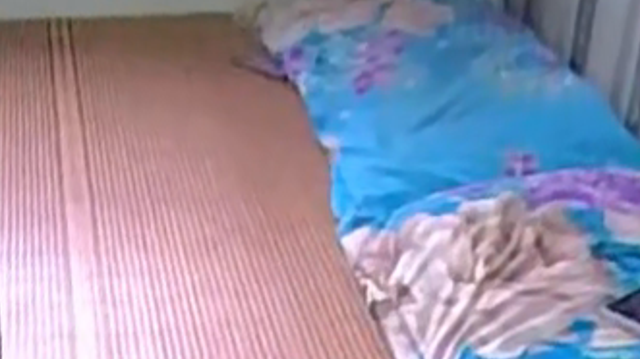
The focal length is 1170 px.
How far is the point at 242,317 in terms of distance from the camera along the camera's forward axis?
128.8cm

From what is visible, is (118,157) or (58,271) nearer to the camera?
(58,271)

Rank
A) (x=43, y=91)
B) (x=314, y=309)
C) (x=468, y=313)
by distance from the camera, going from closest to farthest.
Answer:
(x=468, y=313), (x=314, y=309), (x=43, y=91)

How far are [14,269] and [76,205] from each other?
13.8 centimetres

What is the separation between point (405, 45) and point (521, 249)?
1.647 feet

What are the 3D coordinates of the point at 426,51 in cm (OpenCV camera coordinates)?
(14.2, -17.5, 162.0)

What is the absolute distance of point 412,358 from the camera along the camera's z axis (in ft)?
3.68

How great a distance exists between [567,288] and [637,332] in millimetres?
84

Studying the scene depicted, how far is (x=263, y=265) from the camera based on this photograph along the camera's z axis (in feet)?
4.26

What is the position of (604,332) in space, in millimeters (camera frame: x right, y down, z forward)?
(251, 137, 1089)

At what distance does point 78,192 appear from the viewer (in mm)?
1371

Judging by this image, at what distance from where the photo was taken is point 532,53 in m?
1.59

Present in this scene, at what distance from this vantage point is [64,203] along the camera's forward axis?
1339mm

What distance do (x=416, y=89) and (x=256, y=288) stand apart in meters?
0.40

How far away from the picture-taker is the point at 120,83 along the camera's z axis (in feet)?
6.02

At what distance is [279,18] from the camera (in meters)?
1.89

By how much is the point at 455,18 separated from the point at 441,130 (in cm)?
25.0

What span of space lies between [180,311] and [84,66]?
579 mm

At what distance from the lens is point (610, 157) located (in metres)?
1.51

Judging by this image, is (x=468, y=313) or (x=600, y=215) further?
(x=600, y=215)

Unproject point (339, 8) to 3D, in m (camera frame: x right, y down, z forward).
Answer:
(0.027, -0.249, 1.713)

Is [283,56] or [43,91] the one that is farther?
[283,56]

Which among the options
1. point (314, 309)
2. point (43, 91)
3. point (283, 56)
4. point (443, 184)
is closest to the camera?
point (314, 309)
